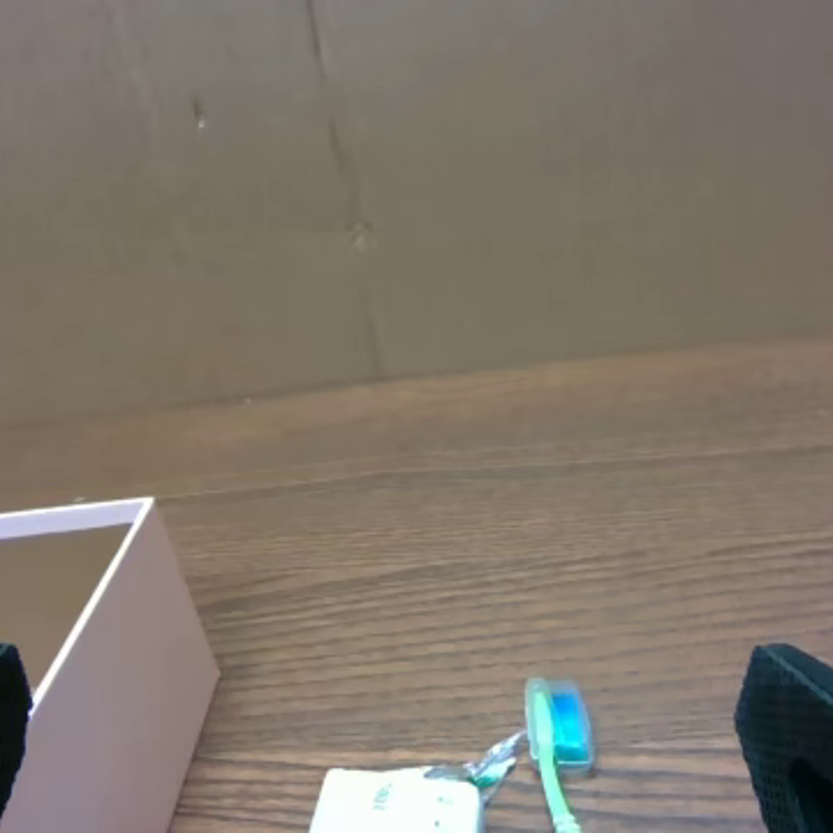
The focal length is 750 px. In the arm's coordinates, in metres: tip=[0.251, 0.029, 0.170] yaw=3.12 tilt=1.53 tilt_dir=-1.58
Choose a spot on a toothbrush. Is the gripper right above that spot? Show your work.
Toothbrush: pixel (556, 739)
Spot straight below the gripper: below the picture
Gap right in the picture ≈ 0.038 m
Gap up in the picture ≈ 0.129 m
Picture right, in the arm's axes = (cos(yaw), sin(yaw)) = (cos(3.12), sin(3.12)) = (-1.000, 0.022)
Picture up, in the arm's axes = (-sin(yaw), cos(yaw)) = (-0.022, -1.000)
Move = gap right * picture right + gap up * picture up = 0.038 * (-1.000, 0.022) + 0.129 * (-0.022, -1.000) = (-0.041, -0.128) m
Goal = tip + move = (0.251, 0.029) + (-0.041, -0.128) = (0.210, -0.099) m
Length of the move = sqrt((-0.041)^2 + (-0.128)^2) = 0.134 m
Lined up (within 0.02 m)? 0.134 >= 0.02, so no
